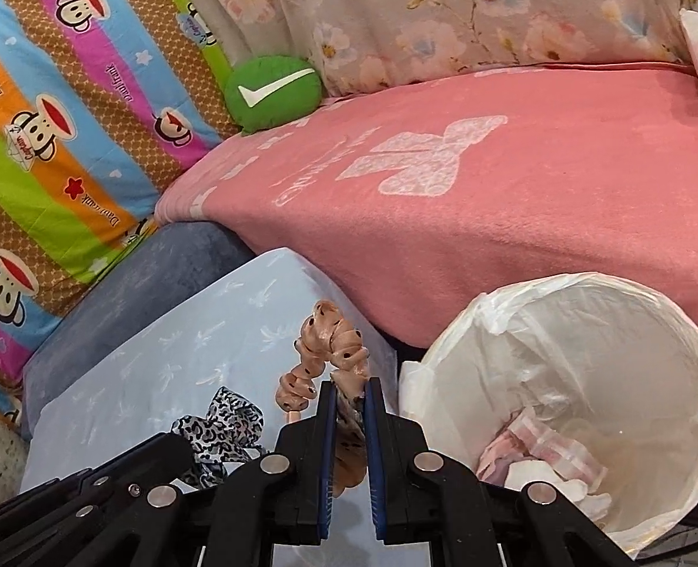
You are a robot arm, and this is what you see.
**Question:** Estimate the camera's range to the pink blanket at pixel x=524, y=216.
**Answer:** 0.334m

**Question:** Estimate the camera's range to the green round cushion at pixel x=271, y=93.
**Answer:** 1.140m

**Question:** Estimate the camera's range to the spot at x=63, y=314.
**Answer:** 0.862m

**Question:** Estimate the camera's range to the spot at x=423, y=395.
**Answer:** 0.260m

